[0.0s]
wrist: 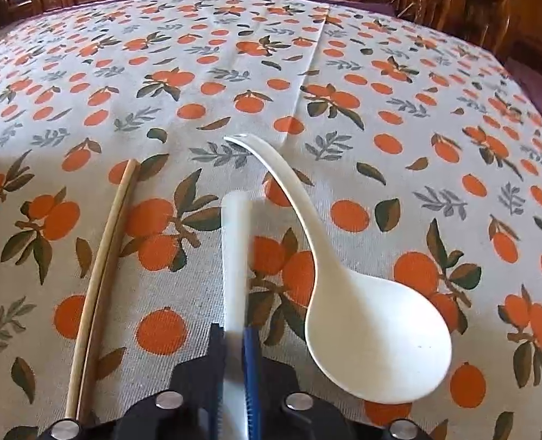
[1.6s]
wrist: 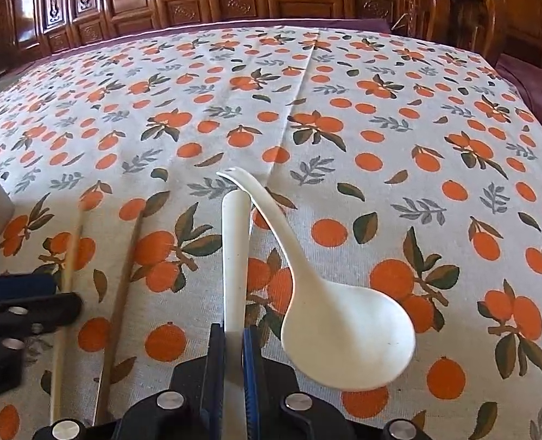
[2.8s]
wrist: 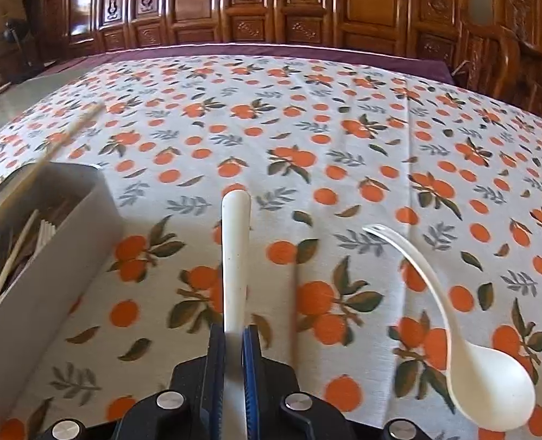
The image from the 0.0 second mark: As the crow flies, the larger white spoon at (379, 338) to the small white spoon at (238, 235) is 7.6 cm.
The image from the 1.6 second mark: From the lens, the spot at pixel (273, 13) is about 104.2 cm away.
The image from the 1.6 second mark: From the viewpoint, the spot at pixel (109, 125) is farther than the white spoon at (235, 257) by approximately 16.9 cm.
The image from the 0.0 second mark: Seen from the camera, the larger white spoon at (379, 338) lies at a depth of 12.2 cm.
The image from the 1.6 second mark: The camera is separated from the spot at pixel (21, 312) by 11.2 cm.
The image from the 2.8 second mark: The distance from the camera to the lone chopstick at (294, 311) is 19.5 cm.
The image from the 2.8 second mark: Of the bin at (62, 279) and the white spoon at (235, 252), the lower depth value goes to the white spoon.
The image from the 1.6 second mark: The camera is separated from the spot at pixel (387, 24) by 91.5 cm.
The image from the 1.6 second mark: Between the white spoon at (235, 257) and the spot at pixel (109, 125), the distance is 25.5 cm.
